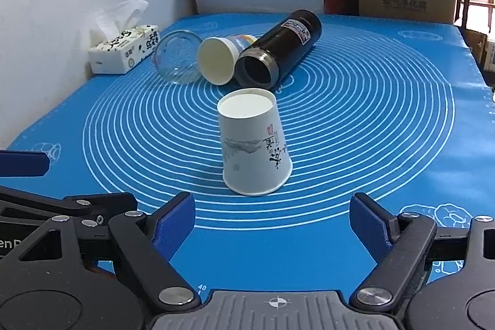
Does the white paper cup seen at 257,163 surpass 7.5 centimeters in width?
no
how long is the thing, the white paper cup seen at 257,163
The estimated length of the white paper cup seen at 257,163 is 9.9 centimeters.
Which is at a greater distance from the camera, the tissue box seen at 115,55 or the white paper cup seen at 257,163?
Comparing the white paper cup seen at 257,163 and the tissue box seen at 115,55, the more distant object is the tissue box.
